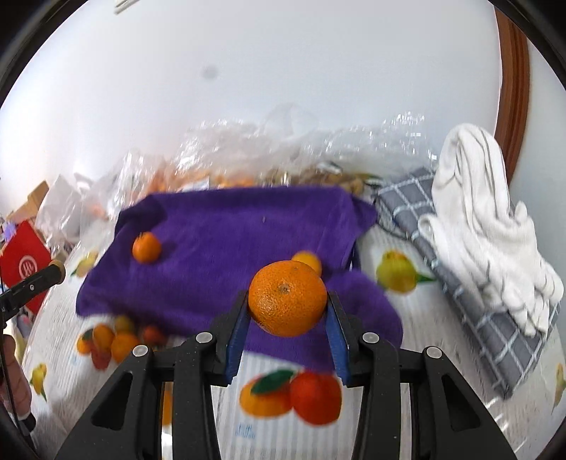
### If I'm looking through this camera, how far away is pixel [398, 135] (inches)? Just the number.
9.1

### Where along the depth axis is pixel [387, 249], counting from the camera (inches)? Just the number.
9.9

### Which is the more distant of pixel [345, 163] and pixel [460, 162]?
pixel [345, 163]

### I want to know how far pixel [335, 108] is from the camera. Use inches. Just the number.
12.8

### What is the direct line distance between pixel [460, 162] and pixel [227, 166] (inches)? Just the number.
14.2

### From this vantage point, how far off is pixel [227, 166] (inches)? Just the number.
13.2

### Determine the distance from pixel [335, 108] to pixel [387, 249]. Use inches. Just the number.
10.1

